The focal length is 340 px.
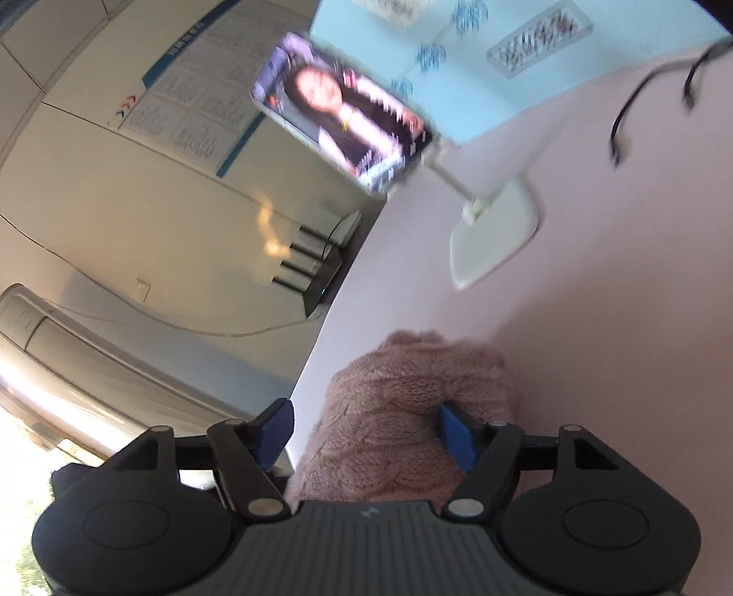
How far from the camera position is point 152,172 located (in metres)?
1.248

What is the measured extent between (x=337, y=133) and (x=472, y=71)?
19.9 centimetres

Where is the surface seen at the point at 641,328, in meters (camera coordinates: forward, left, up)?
(0.130, -0.134, -0.001)

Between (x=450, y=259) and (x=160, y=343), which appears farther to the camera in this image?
(x=160, y=343)

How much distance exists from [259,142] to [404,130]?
145.5 centimetres

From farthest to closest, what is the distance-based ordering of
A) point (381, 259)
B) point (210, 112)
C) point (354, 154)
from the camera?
point (210, 112), point (381, 259), point (354, 154)

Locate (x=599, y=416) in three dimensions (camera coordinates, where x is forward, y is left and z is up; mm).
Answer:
(134, -111, -44)

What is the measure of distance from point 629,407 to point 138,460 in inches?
7.34

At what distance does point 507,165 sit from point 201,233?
4.742 ft

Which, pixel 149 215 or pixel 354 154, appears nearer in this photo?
pixel 354 154

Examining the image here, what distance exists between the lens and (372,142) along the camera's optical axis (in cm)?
23.5

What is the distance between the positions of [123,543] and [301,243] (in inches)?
62.00

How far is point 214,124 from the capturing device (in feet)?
4.223

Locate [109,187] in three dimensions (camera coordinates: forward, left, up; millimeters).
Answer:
(1187, 1246, 661)

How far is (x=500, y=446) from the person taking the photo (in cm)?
8.0

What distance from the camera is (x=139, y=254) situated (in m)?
1.313

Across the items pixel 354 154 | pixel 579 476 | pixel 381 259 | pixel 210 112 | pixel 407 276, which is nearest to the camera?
pixel 579 476

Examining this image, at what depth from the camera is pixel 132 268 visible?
131.4cm

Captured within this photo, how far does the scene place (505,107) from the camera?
0.320 metres

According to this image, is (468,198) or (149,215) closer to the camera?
(468,198)

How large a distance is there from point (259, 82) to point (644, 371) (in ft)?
1.100

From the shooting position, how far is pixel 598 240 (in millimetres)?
173

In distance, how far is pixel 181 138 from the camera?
125.5cm
